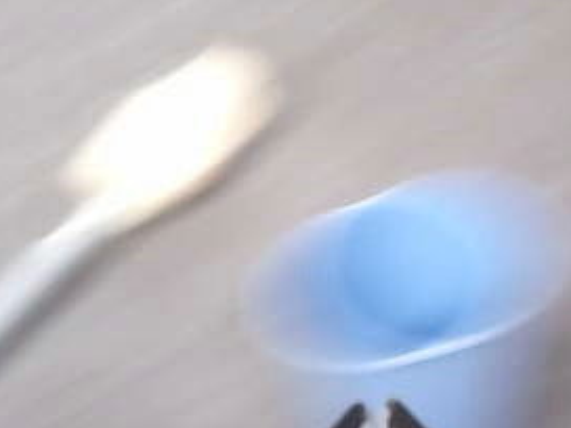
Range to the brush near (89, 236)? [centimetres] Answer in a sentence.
Relative to the camera, the brush near (89, 236) sits at a depth of 51.3 centimeters.
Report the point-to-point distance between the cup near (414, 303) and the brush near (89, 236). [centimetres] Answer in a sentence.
The cup near (414, 303) and the brush near (89, 236) are 21.6 centimeters apart.
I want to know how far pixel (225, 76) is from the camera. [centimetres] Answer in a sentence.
The camera is separated from pixel (225, 76) by 56.9 centimeters.
